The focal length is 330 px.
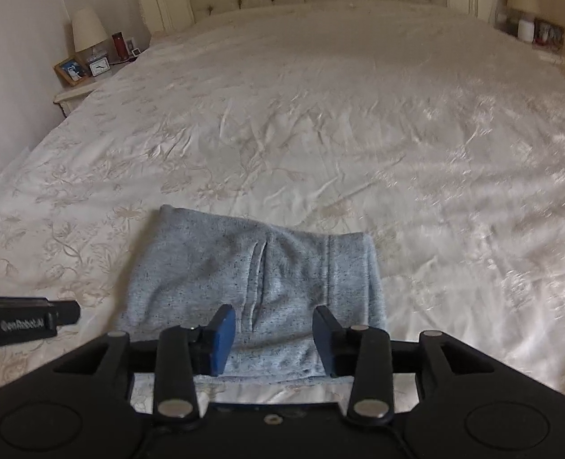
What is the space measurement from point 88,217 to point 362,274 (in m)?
0.472

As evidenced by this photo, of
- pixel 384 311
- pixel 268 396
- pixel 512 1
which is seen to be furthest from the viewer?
pixel 512 1

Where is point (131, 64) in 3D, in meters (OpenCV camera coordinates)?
(-0.650, -0.717, 1.219)

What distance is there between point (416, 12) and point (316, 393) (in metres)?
1.578

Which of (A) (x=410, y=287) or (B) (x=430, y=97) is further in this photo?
(B) (x=430, y=97)

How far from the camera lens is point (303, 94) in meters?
0.767

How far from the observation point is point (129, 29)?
5.317 feet

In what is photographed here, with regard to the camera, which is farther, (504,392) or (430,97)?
(430,97)

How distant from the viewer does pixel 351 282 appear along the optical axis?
1.106 feet

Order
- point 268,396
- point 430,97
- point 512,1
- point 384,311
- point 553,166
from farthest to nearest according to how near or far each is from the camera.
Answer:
1. point 512,1
2. point 430,97
3. point 553,166
4. point 384,311
5. point 268,396

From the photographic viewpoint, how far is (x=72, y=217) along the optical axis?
0.536 m

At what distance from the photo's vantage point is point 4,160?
126.0 cm

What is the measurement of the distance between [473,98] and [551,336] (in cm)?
61.8

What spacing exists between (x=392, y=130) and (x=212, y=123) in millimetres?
386

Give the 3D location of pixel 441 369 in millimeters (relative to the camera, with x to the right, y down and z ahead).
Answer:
(38, 33, 68)

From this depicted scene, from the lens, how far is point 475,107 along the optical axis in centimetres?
65.0

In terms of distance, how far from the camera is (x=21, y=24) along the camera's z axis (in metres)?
1.183

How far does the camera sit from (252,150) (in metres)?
0.606

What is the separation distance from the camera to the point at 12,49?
1.178 m

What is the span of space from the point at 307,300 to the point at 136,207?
13.81 inches

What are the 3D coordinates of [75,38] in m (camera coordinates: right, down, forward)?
(-1.200, -1.126, 1.445)

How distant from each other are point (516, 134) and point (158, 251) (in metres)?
0.698
